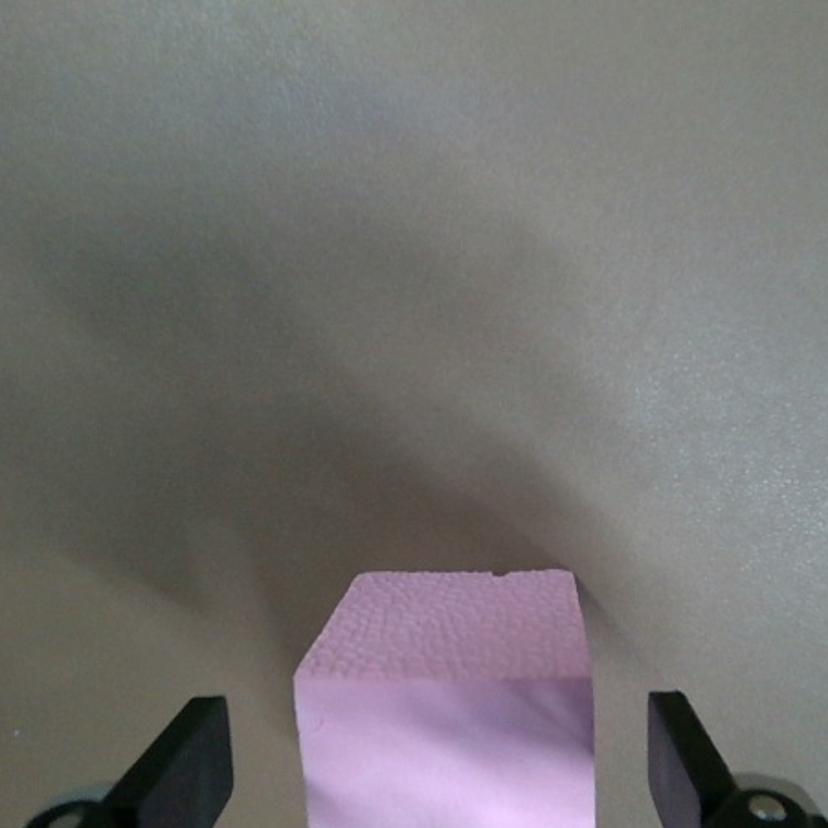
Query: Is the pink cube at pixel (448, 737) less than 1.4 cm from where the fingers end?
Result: No.
